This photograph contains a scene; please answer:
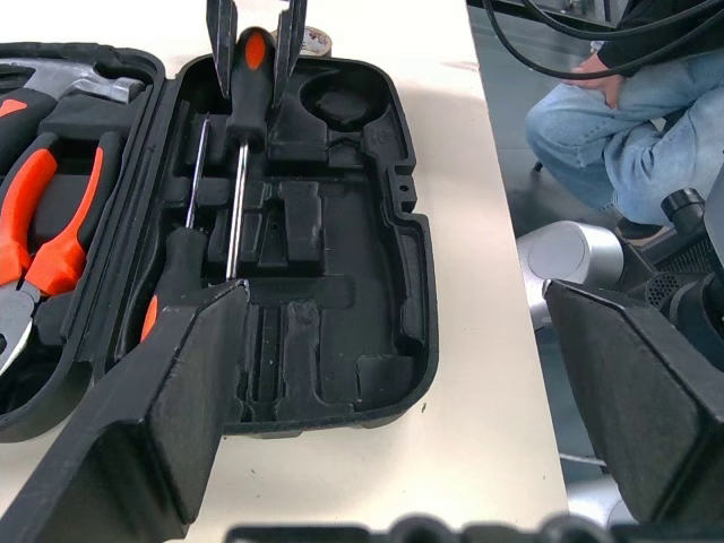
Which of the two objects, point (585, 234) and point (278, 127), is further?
point (585, 234)

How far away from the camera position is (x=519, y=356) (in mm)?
223

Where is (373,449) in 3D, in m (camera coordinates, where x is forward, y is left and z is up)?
(0.192, -0.006, -0.076)

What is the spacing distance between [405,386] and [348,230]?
92mm

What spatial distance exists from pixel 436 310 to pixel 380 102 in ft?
0.527

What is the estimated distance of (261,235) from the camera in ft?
0.739

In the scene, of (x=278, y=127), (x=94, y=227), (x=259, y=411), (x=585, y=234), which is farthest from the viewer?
(x=585, y=234)

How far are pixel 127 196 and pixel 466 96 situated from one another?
0.248m

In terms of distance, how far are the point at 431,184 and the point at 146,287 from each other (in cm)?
17.5

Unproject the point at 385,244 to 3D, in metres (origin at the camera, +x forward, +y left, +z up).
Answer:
(0.233, -0.013, 0.015)

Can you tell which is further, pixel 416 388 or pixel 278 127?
pixel 278 127

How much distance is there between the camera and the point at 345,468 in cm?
18.6

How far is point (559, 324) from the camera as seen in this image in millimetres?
100

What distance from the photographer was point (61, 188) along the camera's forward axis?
0.233 metres

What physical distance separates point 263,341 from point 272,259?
0.145ft

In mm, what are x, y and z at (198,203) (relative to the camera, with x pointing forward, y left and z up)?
(228, 82, 36)

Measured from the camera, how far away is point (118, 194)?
221mm

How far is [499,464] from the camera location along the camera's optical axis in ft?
0.638

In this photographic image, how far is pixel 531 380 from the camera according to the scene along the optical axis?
21.7 cm

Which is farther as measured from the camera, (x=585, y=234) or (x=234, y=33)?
(x=585, y=234)

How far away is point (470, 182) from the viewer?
0.287 m

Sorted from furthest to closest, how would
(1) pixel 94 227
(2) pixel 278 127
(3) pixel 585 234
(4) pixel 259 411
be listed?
1. (3) pixel 585 234
2. (2) pixel 278 127
3. (1) pixel 94 227
4. (4) pixel 259 411

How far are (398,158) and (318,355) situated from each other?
0.416 feet
